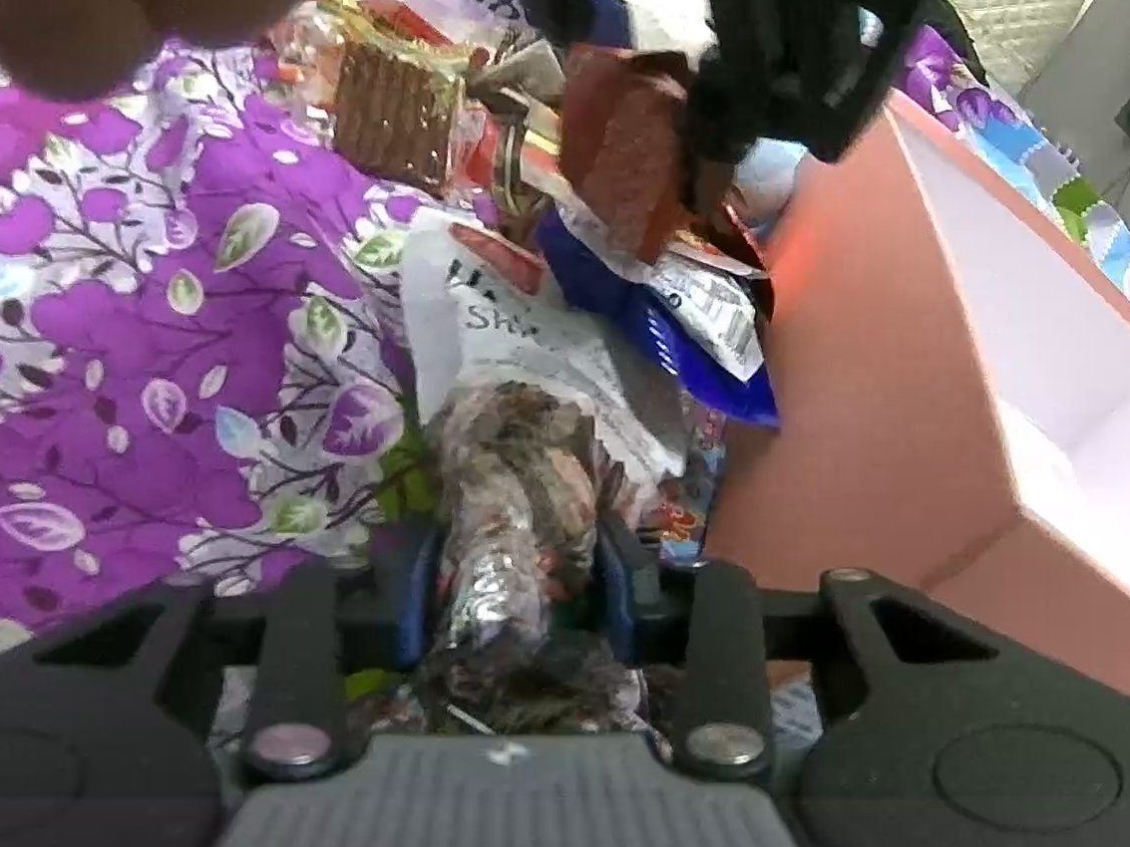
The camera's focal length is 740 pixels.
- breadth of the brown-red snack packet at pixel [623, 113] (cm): 3.2
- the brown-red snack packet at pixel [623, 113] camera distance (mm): 176
